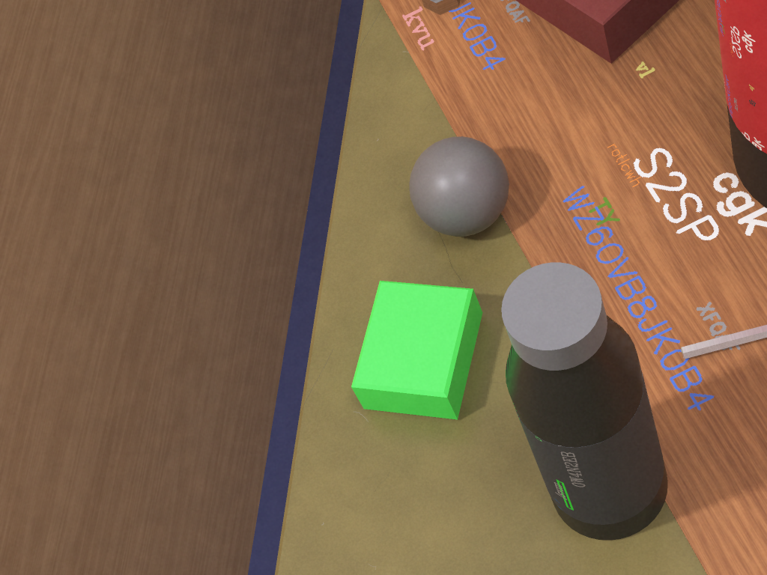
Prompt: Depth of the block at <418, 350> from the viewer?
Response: Estimated at 630 mm.

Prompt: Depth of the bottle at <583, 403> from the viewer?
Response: Estimated at 510 mm.

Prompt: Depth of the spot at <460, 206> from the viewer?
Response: Estimated at 646 mm.

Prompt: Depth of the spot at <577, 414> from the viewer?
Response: Estimated at 513 mm.

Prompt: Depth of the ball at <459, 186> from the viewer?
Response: Estimated at 644 mm.

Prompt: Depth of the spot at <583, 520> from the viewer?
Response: Estimated at 584 mm.

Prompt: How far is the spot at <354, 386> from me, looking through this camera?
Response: Estimated at 630 mm.

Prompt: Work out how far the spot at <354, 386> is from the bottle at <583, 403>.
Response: 140 mm or so.

